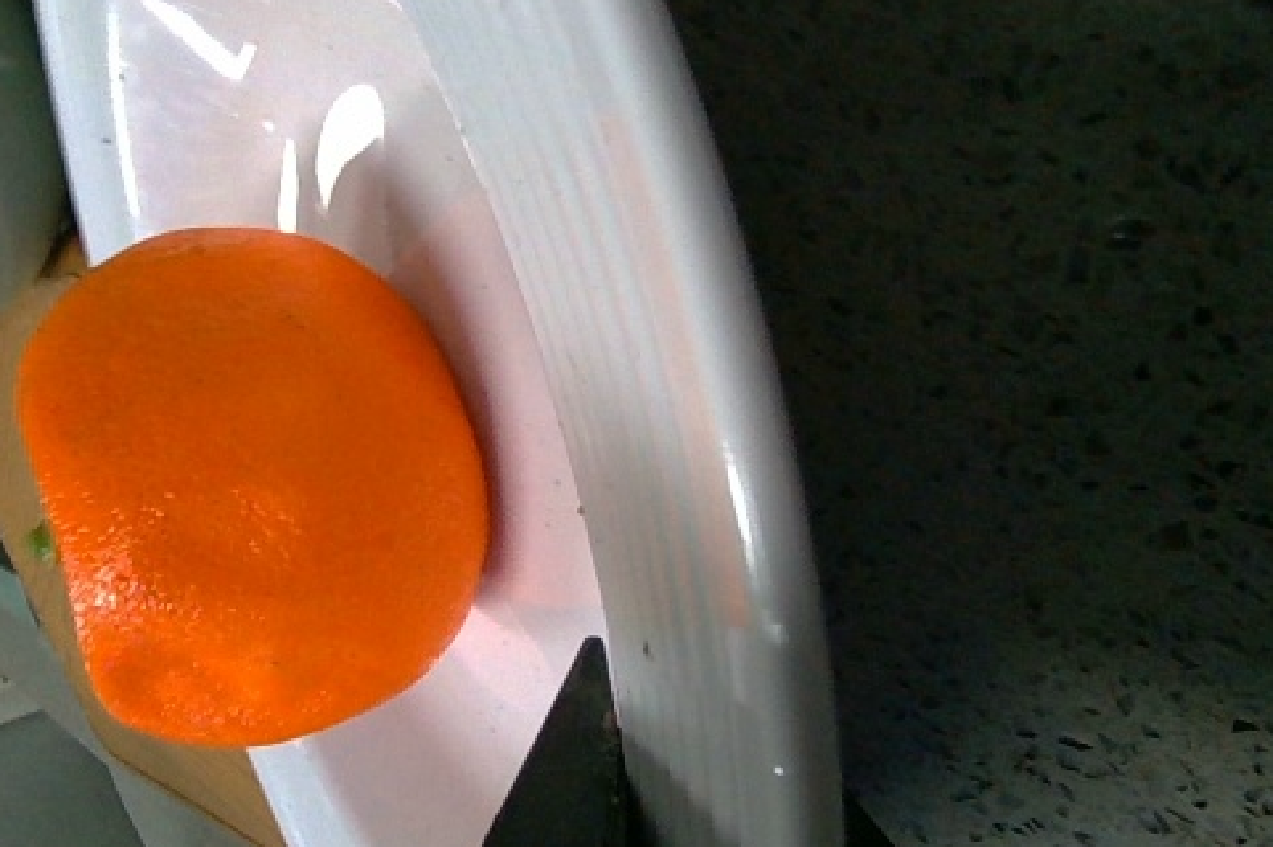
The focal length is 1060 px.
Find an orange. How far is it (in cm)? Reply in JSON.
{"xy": [255, 453], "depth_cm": 12.8}
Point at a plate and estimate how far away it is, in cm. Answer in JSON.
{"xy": [353, 17], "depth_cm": 13.8}
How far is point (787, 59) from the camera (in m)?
0.102
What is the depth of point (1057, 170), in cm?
8.8
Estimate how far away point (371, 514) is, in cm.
13.3
